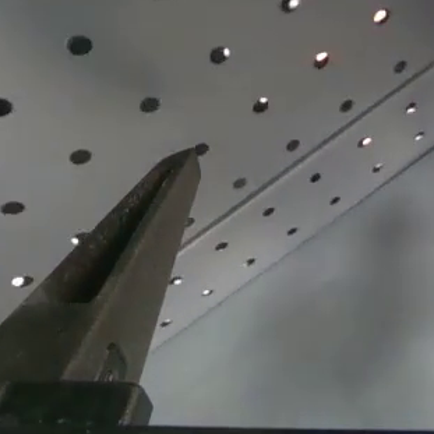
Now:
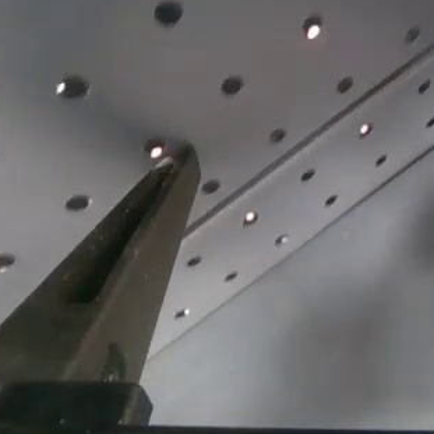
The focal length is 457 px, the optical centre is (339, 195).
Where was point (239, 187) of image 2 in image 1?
[261, 185]
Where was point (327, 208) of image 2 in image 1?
[332, 206]
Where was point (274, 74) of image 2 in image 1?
[292, 95]
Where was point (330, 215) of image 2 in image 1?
[335, 212]
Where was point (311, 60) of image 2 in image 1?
[321, 84]
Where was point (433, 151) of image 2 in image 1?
[421, 161]
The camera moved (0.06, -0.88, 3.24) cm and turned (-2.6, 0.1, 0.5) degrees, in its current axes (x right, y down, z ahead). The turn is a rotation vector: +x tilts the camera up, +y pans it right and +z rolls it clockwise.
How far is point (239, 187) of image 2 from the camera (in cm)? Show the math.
Match in image 1: (261, 185)
Lens distortion: small
With the camera's turn undone = (261, 185) rotated by (2.6, -0.1, -0.5) degrees = (260, 165)
Disparity in y = 165 - 187 = -22 px
Pixels from centre = 165 - 195 = -30 px
Depth = (focal length * move down - pixels from centre * move ahead) / disparity = (457 * (-0.88) - (-30) * 3.24) / (-22) = (-402.16 - (-97.2)) / (-22) = -304.96 / (-22) = 13.9 cm
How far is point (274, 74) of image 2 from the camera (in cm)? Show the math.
Match in image 1: (292, 95)
Lens distortion: small
With the camera's turn undone = (292, 95) rotated by (2.6, -0.1, -0.5) degrees = (290, 73)
Disparity in x = 290 - 274 = 16 px
Pixels from centre = 290 - 339 = -49 px
Depth = (focal length * move right - pixels from centre * move ahead) / disparity = (457 * 0.06 - (-49) * 3.24) / 16 = (27.42 - (-158.76)) / 16 = 186.18 / 16 = 11.6 cm
